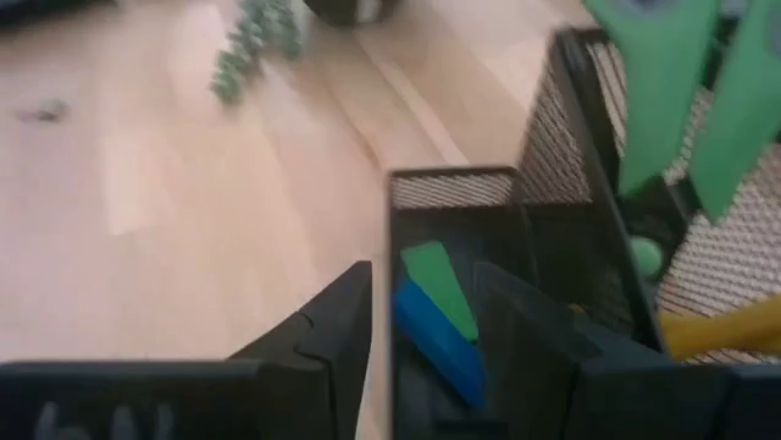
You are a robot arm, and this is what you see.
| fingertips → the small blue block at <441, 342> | 0.04 meters |
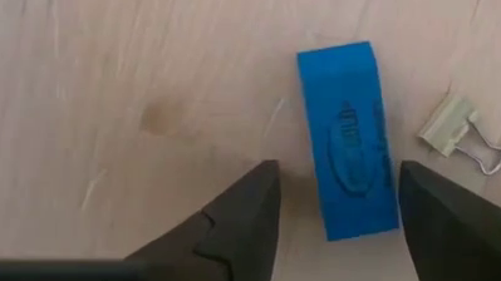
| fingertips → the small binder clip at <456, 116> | 0.04 meters |
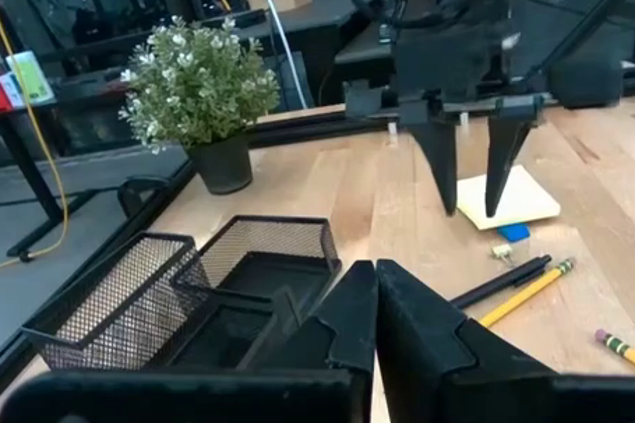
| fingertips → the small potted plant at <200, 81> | 0.45 meters |
